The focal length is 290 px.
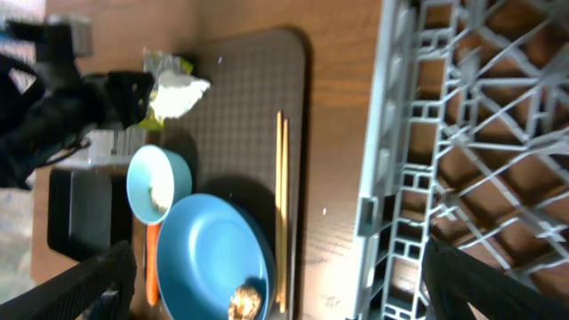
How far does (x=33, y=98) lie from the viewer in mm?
285

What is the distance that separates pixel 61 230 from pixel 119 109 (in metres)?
0.515

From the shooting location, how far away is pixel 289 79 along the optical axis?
1.202ft

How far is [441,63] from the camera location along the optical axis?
27.4 cm

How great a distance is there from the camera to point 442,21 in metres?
0.272

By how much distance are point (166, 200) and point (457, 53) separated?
442 millimetres

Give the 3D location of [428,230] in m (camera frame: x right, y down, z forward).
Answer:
(0.139, 0.068, 0.272)

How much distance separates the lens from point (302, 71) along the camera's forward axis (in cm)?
34.6

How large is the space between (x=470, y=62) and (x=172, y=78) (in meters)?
0.384

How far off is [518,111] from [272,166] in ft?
0.840

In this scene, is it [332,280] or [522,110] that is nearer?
[522,110]

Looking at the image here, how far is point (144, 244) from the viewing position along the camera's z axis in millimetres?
517

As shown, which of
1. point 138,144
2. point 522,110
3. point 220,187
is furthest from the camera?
point 138,144

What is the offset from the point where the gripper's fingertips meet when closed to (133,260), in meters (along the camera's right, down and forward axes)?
(-0.046, -0.003, -0.006)

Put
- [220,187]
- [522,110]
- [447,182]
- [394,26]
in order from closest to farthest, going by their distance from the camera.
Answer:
[394,26], [522,110], [447,182], [220,187]

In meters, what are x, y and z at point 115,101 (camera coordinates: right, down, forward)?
(-0.193, -0.066, 0.332)

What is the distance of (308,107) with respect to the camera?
0.353m

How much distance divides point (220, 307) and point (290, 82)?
0.328 meters

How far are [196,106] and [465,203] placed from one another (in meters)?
0.380

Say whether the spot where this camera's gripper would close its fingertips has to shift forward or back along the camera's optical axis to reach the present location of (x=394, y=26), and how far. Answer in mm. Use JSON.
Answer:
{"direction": "forward", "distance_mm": 117}

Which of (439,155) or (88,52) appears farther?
(88,52)

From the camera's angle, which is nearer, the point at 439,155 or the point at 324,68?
the point at 439,155

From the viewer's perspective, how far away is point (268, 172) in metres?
0.379

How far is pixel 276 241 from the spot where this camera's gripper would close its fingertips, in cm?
27.7

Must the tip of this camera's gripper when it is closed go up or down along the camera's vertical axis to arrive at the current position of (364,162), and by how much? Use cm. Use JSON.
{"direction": "up", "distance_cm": 3.2}

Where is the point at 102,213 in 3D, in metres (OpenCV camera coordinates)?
(-0.372, 0.115, 0.594)

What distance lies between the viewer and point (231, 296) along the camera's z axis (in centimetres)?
40.1
